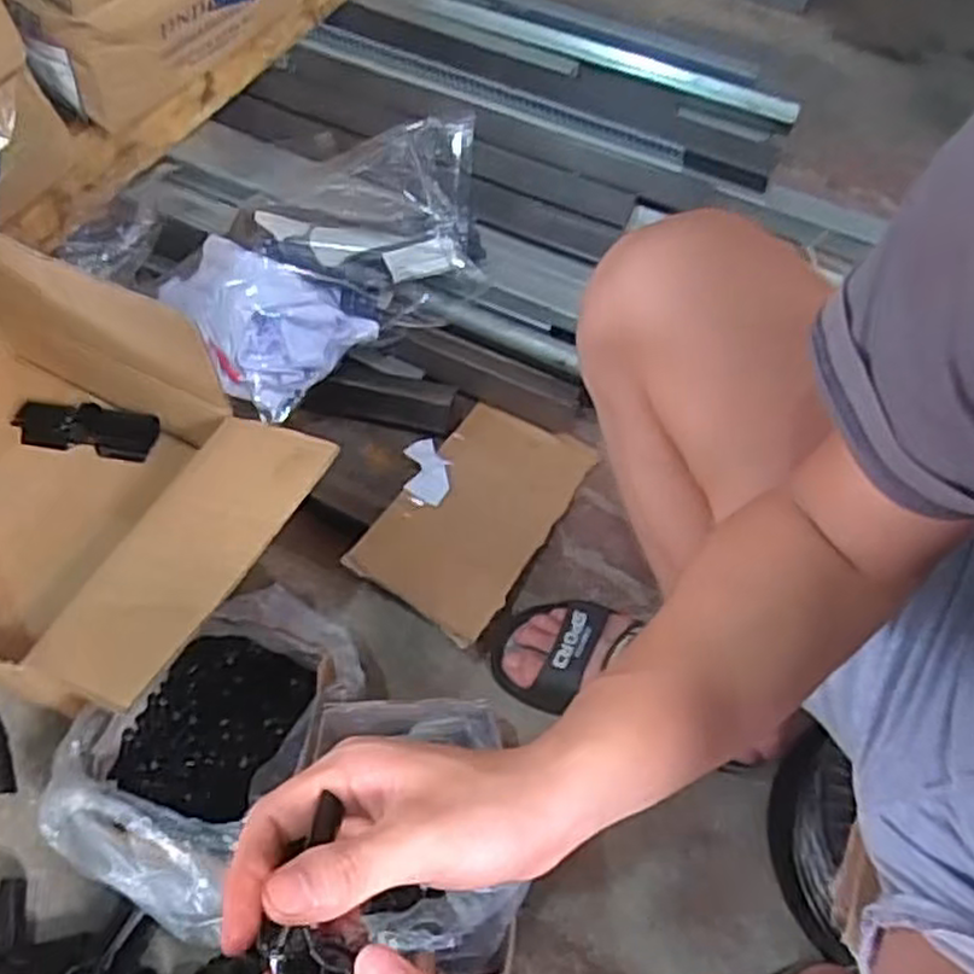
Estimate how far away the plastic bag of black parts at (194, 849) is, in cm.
70.6
